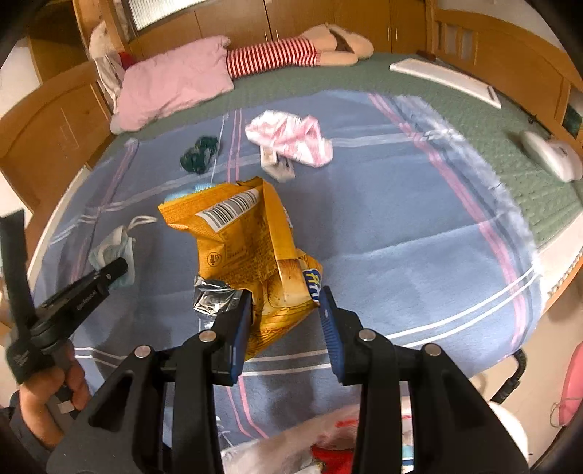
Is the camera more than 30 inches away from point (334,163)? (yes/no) no
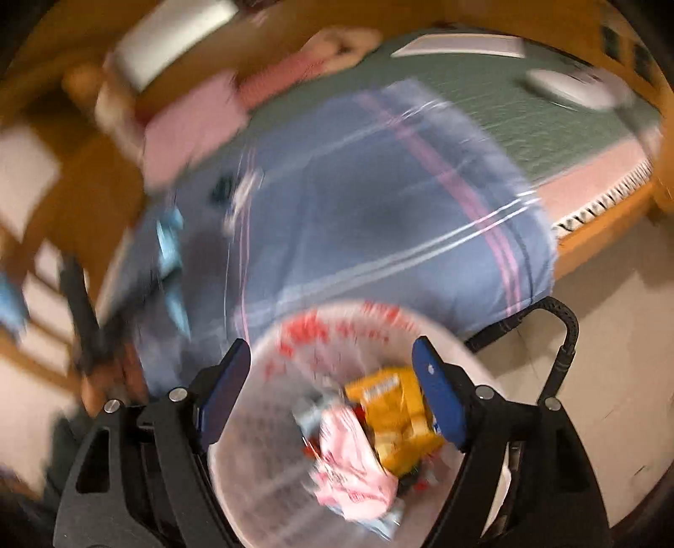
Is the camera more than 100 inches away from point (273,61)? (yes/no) no
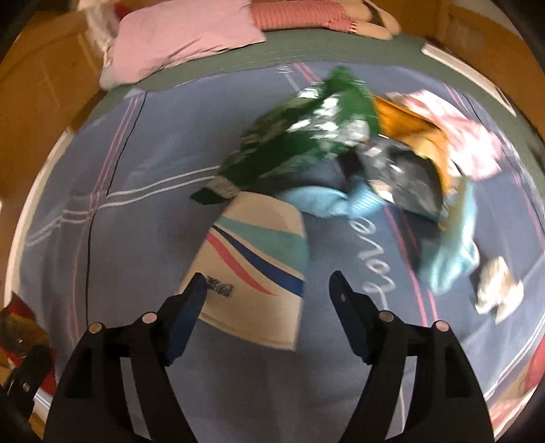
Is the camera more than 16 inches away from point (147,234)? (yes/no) no
